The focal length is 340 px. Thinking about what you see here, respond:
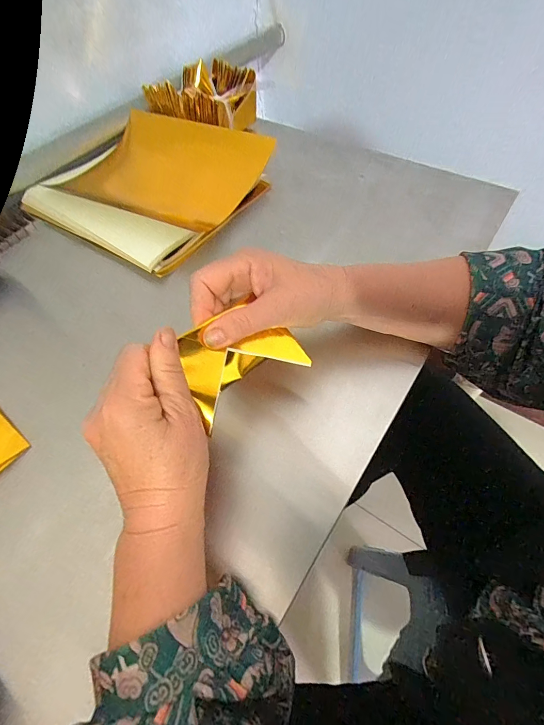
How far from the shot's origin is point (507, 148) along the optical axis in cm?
55.9

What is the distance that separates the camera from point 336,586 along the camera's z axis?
84.2 centimetres

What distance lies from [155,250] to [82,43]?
378 millimetres

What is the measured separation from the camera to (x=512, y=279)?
0.285 m

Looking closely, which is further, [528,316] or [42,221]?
[42,221]

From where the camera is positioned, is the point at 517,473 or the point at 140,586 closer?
the point at 140,586

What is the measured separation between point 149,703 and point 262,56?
1.009 meters

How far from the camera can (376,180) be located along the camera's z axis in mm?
467

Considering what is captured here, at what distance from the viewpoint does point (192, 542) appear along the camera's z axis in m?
0.204

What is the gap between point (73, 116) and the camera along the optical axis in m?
0.514

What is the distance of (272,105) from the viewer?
2.832 ft

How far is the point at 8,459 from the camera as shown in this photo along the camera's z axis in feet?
0.944

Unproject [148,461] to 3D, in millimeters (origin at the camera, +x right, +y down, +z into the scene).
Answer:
(-71, 58, 200)

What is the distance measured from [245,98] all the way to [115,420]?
525mm

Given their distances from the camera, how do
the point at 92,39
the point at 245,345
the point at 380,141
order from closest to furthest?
the point at 245,345 < the point at 92,39 < the point at 380,141

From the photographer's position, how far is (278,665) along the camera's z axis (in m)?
0.205

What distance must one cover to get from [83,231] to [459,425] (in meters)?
0.557

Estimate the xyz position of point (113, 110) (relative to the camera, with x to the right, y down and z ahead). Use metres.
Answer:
(-0.257, -0.410, 0.559)

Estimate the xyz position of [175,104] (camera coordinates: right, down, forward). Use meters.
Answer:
(-0.141, -0.377, 0.505)

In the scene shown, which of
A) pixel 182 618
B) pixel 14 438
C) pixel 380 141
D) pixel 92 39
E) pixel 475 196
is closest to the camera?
pixel 182 618

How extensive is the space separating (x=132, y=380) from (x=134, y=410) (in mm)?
19

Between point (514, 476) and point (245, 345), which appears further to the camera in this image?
point (514, 476)

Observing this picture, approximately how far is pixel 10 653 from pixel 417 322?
0.393 meters
